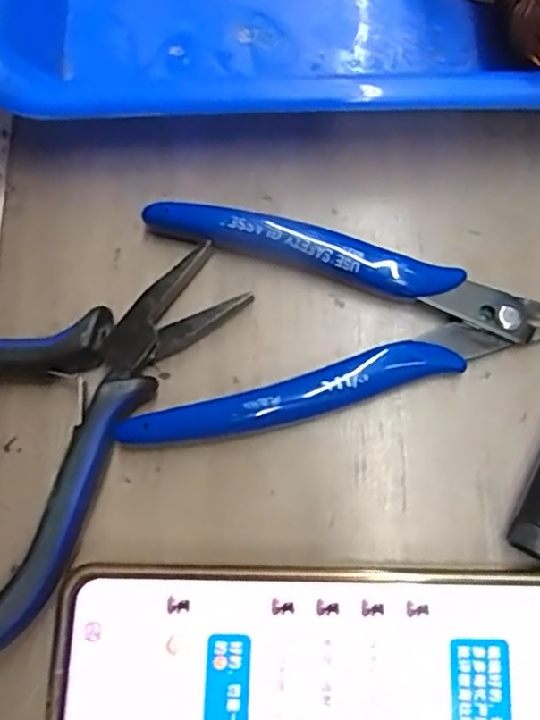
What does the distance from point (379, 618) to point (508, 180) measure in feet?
0.431

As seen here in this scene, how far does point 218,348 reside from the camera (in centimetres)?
18.8

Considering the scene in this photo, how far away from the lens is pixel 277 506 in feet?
0.583

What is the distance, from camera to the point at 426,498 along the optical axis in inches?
6.98

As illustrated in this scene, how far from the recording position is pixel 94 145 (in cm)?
20.2

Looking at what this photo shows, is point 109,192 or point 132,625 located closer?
point 132,625

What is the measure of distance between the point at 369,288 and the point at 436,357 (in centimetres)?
2.7

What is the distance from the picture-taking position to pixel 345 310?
188mm

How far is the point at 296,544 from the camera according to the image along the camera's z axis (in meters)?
0.175

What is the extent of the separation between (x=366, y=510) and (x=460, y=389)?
0.142ft

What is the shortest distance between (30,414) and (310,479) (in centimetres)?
8.0

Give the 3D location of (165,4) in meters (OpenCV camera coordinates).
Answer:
(-0.034, -0.118, 0.211)

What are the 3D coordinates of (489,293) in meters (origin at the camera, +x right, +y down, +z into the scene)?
(0.063, -0.020, 0.179)

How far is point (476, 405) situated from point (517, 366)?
1.6cm

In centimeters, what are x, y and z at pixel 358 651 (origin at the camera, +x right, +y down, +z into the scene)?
(2.2, 6.9, 15.8)

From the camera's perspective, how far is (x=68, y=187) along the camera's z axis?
20.0 centimetres

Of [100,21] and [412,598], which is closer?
[412,598]

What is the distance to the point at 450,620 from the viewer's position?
6.18 inches

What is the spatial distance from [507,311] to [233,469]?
0.288 feet

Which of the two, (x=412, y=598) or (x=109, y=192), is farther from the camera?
(x=109, y=192)

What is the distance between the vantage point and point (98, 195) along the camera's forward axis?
20.0 cm
